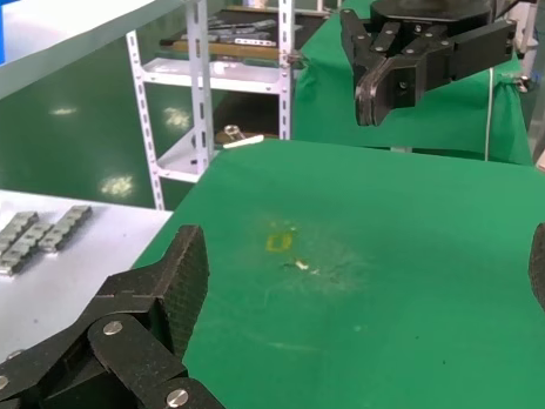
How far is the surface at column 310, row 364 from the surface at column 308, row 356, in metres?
0.010 metres

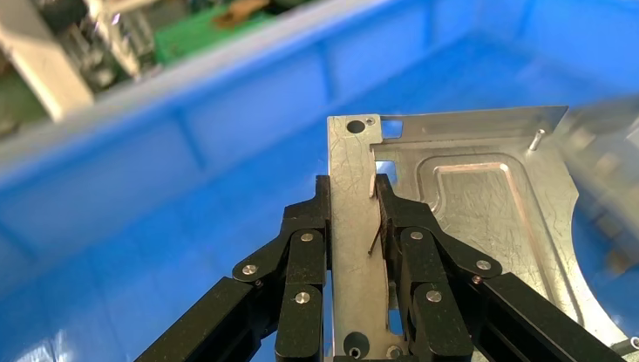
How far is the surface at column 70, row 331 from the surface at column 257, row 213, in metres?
0.130 metres

